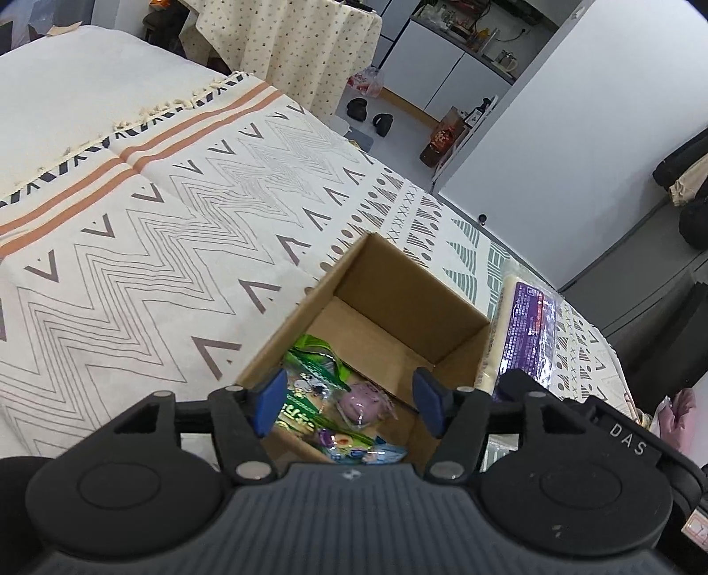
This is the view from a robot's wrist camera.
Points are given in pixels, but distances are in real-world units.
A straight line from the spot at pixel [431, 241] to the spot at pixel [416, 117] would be 222.9 centimeters long.
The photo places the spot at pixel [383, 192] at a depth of 55.5 centimeters.
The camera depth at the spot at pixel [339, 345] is 31.6 centimeters.
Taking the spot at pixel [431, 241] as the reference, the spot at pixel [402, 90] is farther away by 168.3 centimeters.
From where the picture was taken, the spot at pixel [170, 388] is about 22.3 centimeters away.
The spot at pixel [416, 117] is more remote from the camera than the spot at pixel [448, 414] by 219.4 centimeters.
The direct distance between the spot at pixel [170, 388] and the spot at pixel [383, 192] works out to 46.1 centimeters.
